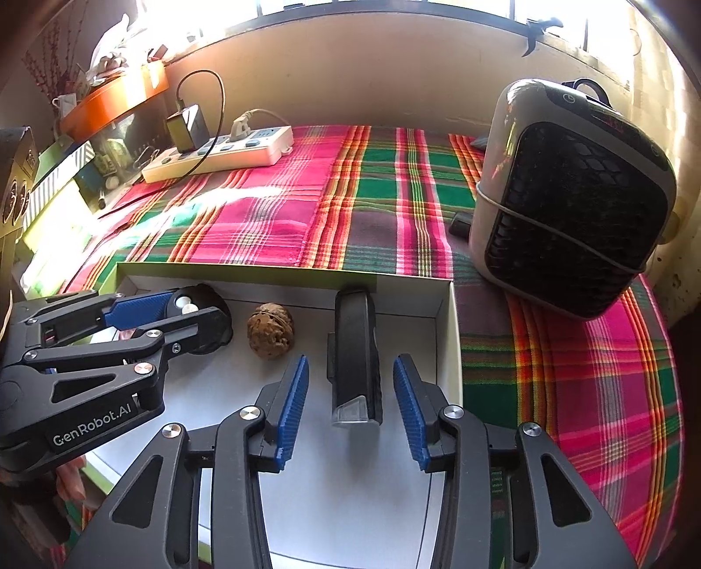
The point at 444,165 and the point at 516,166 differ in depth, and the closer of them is the point at 516,166.
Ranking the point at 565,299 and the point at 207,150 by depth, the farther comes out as the point at 207,150.
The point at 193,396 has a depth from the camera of 12.9cm.
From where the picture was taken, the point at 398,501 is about 9.5cm away.
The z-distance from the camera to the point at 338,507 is 9.5cm.
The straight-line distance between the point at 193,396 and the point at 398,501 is 12.2cm.
